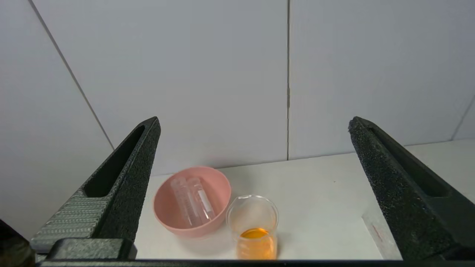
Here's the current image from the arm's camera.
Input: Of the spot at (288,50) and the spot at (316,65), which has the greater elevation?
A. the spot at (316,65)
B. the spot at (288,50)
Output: B.
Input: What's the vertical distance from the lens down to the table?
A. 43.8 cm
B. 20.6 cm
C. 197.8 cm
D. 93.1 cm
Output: A.
